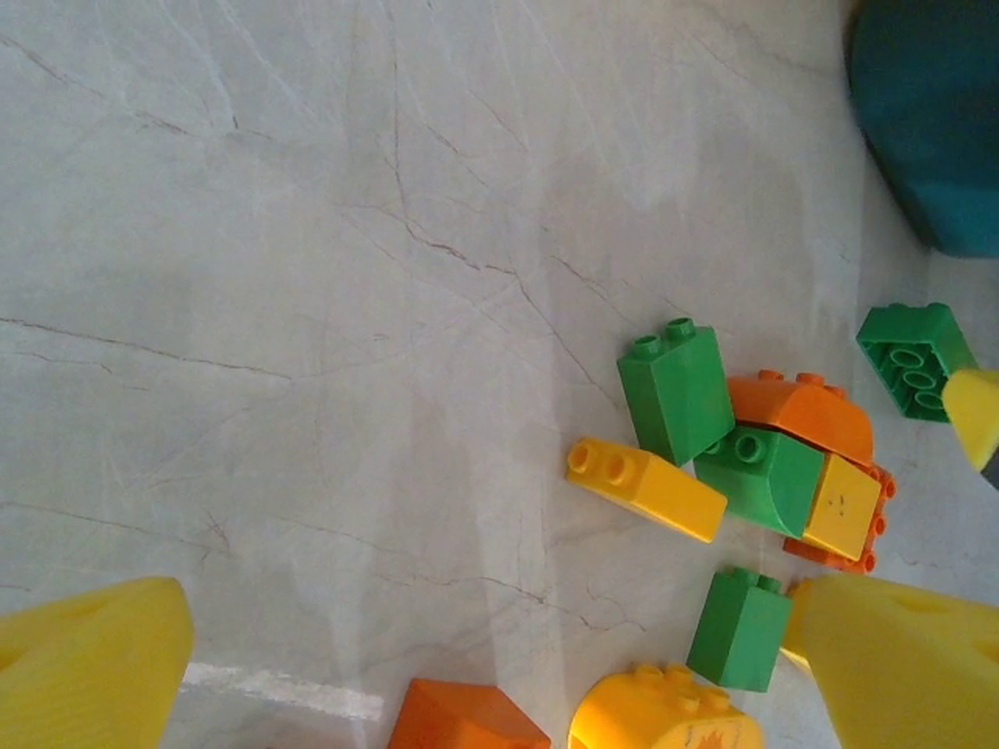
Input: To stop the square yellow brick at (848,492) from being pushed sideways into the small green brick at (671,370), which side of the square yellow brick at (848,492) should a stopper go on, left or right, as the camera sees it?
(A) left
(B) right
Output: A
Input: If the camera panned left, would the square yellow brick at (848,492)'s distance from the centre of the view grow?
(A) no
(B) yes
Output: B
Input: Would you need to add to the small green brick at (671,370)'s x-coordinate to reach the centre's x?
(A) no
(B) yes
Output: A
